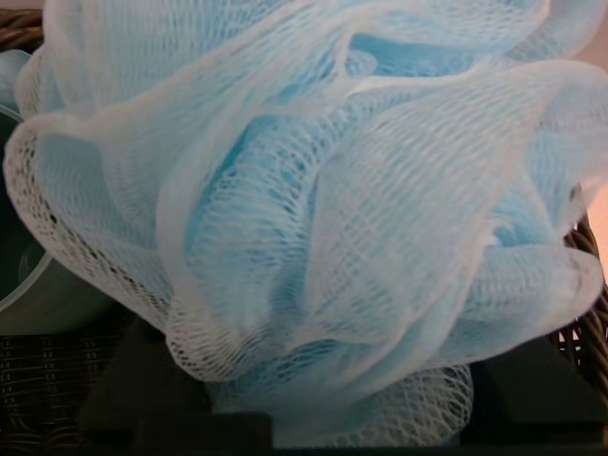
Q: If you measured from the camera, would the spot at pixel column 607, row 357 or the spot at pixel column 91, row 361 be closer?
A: the spot at pixel column 607, row 357
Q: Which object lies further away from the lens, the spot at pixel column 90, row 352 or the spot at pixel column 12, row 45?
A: the spot at pixel column 90, row 352
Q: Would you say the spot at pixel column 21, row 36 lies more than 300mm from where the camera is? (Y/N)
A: N
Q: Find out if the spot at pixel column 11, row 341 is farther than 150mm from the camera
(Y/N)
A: Y
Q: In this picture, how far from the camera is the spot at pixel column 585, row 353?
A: approx. 163mm
